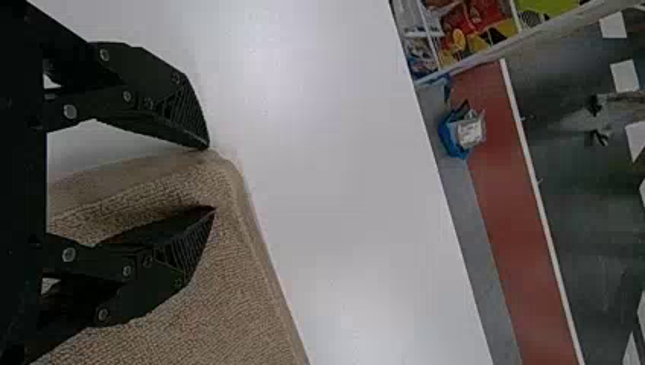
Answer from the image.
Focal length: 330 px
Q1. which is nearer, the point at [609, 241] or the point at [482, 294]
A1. the point at [482, 294]

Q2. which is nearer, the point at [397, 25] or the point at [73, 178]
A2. the point at [73, 178]

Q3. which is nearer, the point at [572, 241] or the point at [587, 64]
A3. the point at [572, 241]

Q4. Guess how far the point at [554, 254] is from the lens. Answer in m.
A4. around 2.55m

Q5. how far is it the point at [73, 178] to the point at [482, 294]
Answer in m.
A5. around 2.14m

